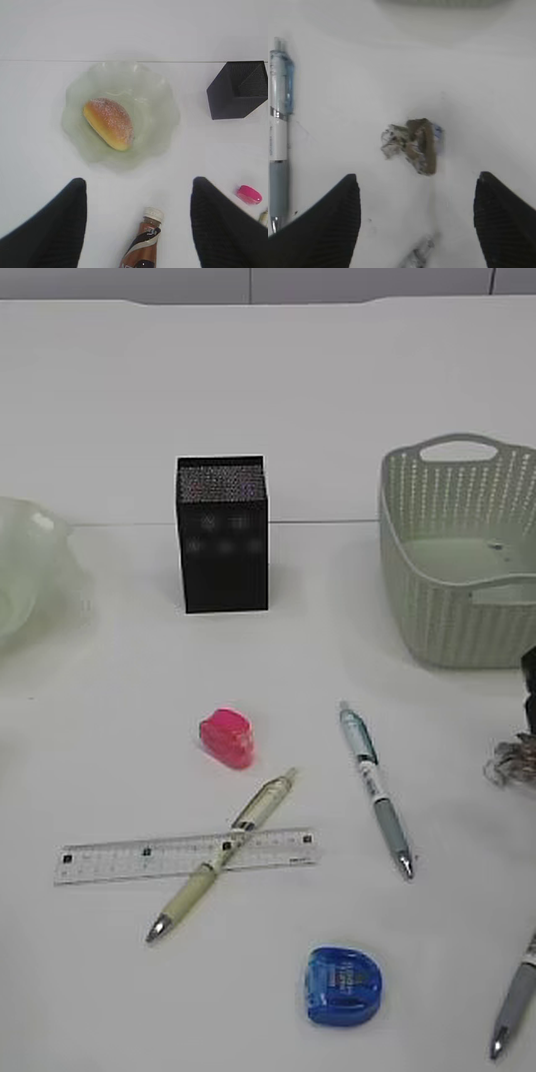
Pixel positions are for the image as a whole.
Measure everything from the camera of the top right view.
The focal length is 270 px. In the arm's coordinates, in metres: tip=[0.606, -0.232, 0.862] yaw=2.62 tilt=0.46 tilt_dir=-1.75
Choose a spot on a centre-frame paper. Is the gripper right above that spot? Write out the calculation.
Centre-frame paper: at (416, 144)
Where the gripper would land: (427, 164)
Offset right in the picture ≈ -0.007 m
Offset up in the picture ≈ 0.012 m
Picture right, in the arm's axes = (cos(yaw), sin(yaw)) = (cos(2.62), sin(2.62)) = (-0.867, 0.498)
Picture up, in the arm's axes = (-sin(yaw), cos(yaw)) = (-0.498, -0.867)
Move = offset right · picture right + offset up · picture up = -0.007 · (-0.867, 0.498) + 0.012 · (-0.498, -0.867) = (0.000, -0.014) m
Target = tip + move = (0.606, -0.232) + (0.000, -0.014) = (0.606, -0.246) m
Distance to move = √(0.000² + (-0.014)²) = 0.014 m
Lined up (within 0.02 m)? 0.014 < 0.02, so yes
